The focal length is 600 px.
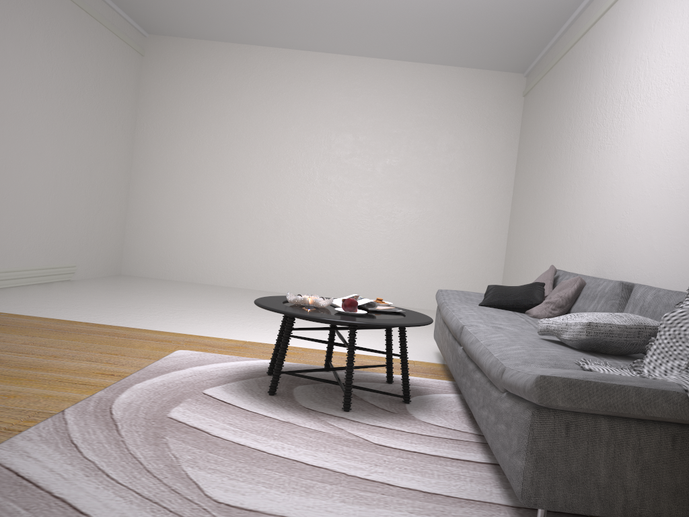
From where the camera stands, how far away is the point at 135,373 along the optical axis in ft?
9.94

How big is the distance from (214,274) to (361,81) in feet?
10.6

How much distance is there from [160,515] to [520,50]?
21.6 feet

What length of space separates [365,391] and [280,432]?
2.83ft

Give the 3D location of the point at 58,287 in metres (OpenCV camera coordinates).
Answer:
(-3.15, 0.28, 6.07)

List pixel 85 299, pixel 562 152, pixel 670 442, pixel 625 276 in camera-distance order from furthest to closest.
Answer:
pixel 562 152 → pixel 85 299 → pixel 625 276 → pixel 670 442

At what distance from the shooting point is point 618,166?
4302mm

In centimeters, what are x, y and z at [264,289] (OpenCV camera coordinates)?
(-138, 40, 796)

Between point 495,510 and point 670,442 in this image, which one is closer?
point 670,442

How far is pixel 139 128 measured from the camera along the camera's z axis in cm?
795

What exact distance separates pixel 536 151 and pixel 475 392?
4.83 metres

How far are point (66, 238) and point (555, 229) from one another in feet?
16.9

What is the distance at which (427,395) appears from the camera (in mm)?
3241

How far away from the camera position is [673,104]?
354 cm

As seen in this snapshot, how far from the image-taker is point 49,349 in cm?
336

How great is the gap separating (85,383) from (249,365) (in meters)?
0.94

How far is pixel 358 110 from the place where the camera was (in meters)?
7.87

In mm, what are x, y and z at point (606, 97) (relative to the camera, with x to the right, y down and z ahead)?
(1878, -1271, 4701)

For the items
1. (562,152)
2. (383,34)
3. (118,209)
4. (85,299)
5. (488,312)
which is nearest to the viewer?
(488,312)

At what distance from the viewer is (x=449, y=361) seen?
350cm

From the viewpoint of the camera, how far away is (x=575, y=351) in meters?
2.45

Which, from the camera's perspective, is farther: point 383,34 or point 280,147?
point 280,147

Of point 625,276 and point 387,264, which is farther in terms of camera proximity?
point 387,264
